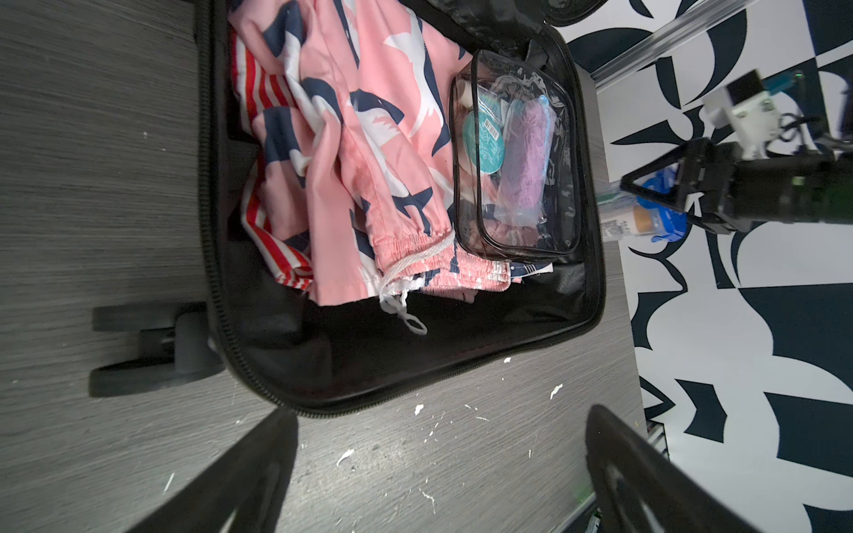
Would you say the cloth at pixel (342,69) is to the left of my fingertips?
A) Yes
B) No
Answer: A) Yes
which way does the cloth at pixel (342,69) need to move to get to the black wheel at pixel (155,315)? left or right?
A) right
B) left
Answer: B) left
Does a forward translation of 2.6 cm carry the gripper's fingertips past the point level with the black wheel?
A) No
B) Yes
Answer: A) No
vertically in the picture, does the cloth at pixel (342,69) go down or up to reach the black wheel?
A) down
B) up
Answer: A) down
